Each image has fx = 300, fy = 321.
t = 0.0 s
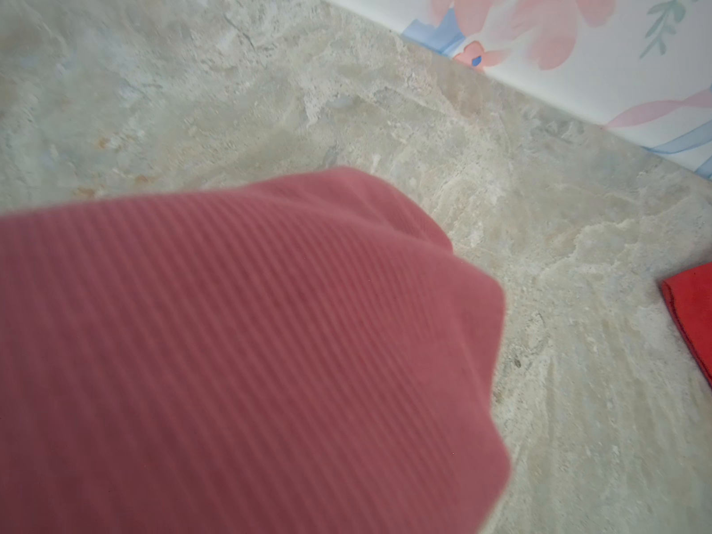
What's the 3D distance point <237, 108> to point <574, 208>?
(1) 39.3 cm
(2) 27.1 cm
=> (2) 27.1 cm
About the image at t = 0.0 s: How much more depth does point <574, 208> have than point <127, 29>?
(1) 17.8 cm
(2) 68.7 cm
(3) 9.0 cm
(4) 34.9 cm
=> (3) 9.0 cm
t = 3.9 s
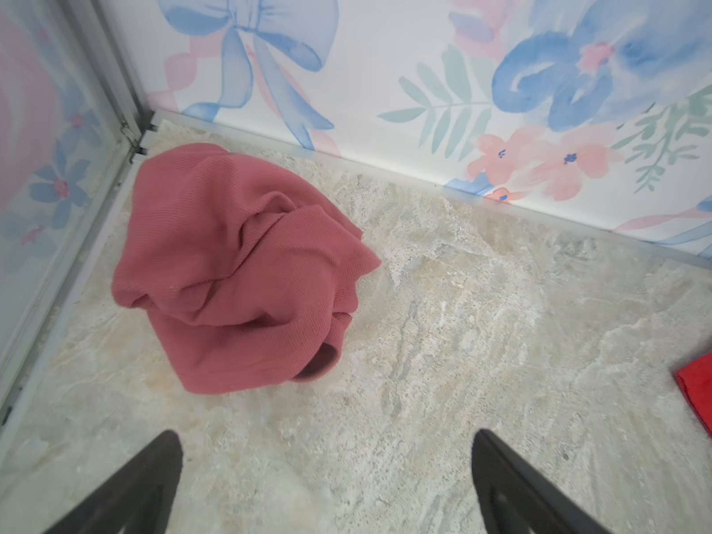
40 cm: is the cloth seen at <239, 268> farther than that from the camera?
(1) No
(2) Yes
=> (1) No
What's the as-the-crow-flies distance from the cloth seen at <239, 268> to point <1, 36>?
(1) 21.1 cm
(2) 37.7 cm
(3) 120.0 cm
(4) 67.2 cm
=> (1) 21.1 cm
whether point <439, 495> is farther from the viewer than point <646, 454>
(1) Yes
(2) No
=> (2) No
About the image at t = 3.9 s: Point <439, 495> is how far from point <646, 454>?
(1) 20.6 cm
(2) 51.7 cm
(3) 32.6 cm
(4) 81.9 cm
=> (1) 20.6 cm
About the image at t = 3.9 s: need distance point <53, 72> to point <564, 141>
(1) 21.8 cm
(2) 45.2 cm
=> (2) 45.2 cm
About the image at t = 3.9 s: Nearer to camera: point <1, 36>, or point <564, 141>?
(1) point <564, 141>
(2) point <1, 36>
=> (2) point <1, 36>
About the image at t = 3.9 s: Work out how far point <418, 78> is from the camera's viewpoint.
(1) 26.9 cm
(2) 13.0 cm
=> (1) 26.9 cm
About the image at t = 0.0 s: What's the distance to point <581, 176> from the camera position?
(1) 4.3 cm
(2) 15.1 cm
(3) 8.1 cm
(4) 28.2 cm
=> (4) 28.2 cm
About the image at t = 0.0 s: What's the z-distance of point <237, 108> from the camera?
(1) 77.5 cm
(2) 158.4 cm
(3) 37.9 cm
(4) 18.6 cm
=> (4) 18.6 cm
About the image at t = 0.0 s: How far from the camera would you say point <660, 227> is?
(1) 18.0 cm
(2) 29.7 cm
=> (2) 29.7 cm
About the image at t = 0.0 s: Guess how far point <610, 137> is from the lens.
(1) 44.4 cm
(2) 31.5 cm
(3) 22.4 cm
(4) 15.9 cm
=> (2) 31.5 cm
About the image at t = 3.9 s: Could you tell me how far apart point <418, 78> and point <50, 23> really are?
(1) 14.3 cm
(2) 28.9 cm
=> (2) 28.9 cm
